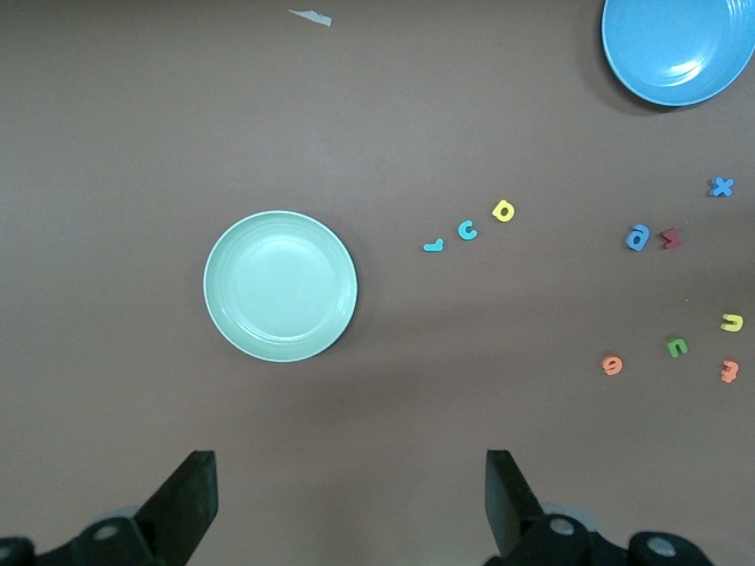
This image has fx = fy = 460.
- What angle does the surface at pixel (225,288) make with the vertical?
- 69°.
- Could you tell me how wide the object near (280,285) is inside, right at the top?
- 184 mm.
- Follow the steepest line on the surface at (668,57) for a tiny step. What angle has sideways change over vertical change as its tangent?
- 90°.
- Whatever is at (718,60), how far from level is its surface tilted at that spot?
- 23°.
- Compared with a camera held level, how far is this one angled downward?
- 83°.
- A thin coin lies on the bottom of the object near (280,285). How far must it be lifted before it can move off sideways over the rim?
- 17 mm.
